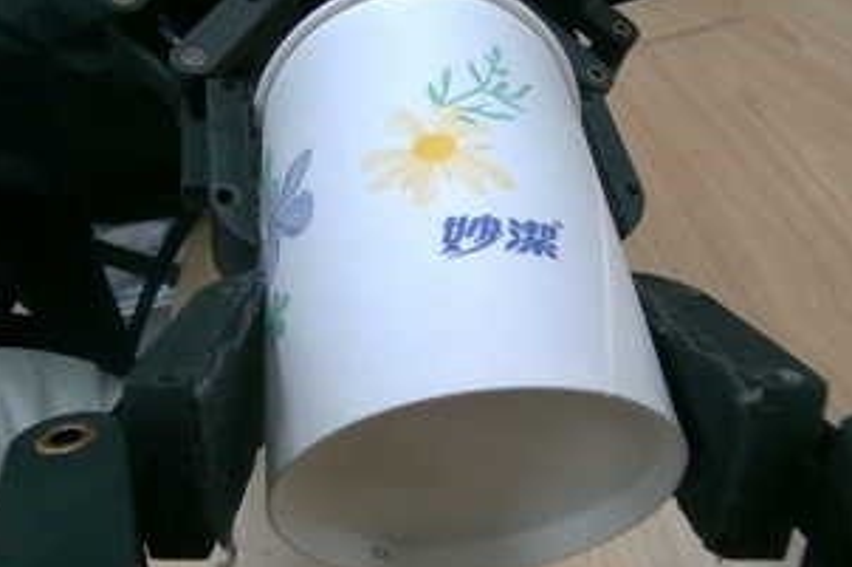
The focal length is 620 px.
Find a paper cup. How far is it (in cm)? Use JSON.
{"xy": [475, 447], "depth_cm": 7.6}
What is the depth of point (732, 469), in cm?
7.1
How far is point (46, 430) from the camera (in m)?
0.069
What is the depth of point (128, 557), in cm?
5.3
